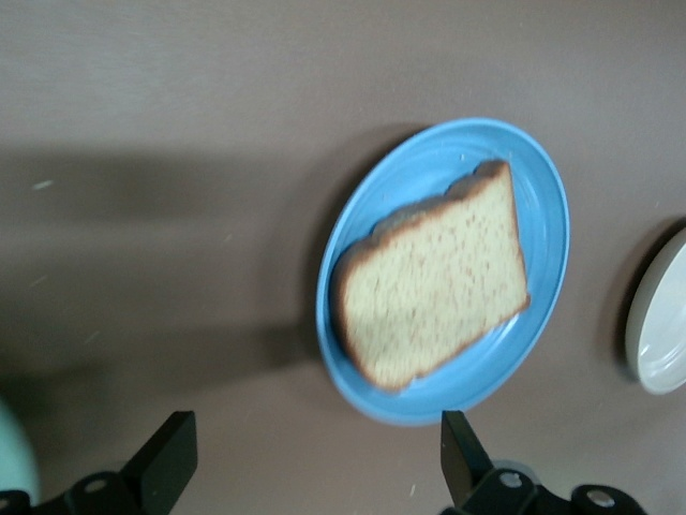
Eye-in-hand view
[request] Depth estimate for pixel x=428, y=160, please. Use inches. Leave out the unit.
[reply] 9.7
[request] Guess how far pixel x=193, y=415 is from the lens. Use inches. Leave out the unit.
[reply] 5.9
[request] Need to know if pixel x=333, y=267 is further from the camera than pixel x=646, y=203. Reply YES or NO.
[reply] NO.
